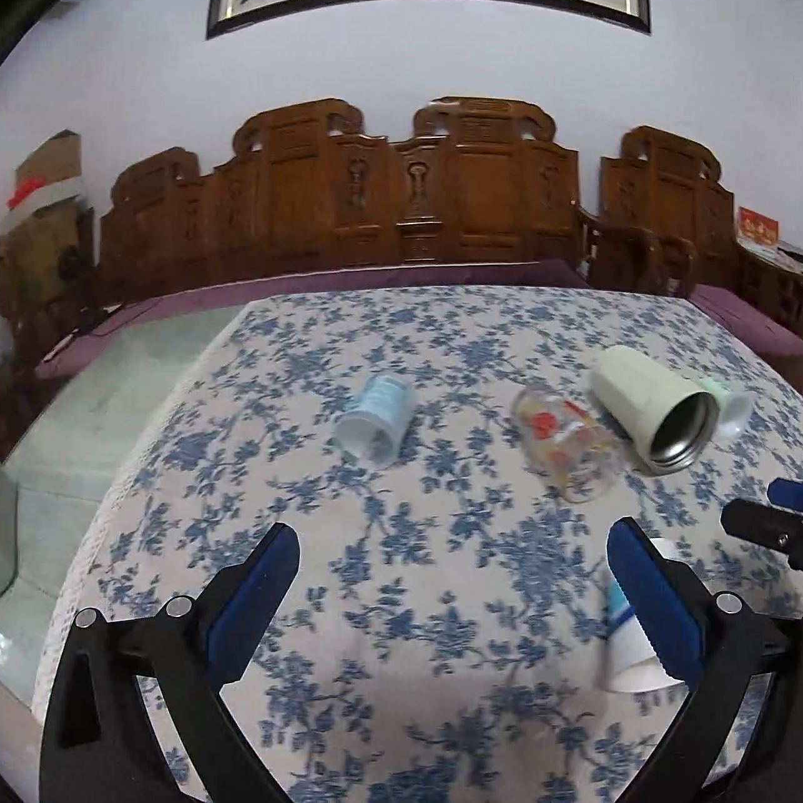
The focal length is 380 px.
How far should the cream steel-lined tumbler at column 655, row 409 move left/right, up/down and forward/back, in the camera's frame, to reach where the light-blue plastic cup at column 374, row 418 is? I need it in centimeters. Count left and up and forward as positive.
(+23.8, -0.7, +1.3)
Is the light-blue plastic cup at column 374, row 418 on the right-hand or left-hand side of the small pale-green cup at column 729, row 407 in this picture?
left
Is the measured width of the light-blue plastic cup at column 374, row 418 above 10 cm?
no
